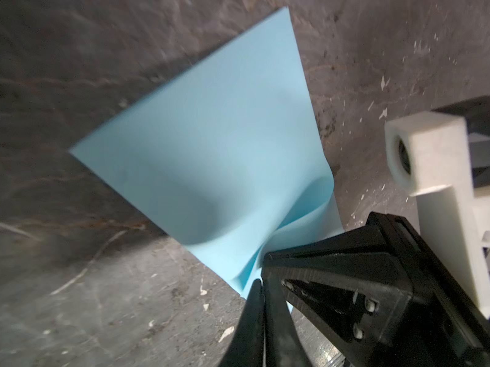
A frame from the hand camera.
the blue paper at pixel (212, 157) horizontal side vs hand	Left.
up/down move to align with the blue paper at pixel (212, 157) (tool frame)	0.05 meters up.
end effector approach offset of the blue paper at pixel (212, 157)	0.03 meters.
